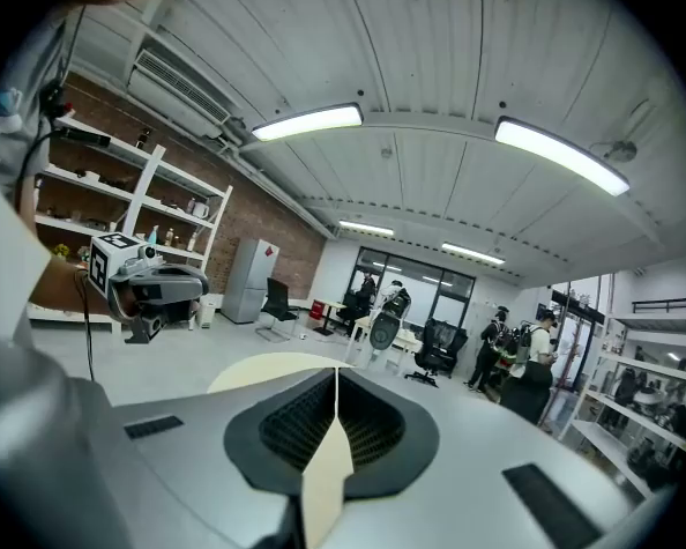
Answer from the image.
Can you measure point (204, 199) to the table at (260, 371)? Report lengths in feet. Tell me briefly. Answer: Best guess: 9.1 feet.
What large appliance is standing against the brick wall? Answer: A grey refrigerator is standing against the brick wall.
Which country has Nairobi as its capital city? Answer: Nairobi is the capital city of Kenya.
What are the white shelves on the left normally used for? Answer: They are normally used for storing and displaying items.
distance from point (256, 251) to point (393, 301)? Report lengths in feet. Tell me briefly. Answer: About 7.5 feet.
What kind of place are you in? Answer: I am in a large indoor workspace with shelves, chairs and ceiling lights.
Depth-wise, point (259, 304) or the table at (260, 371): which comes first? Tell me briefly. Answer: The table at (260, 371), by the look of it.
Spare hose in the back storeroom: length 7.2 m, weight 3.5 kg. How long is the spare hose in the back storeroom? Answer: The spare hose is 7.2 m long.
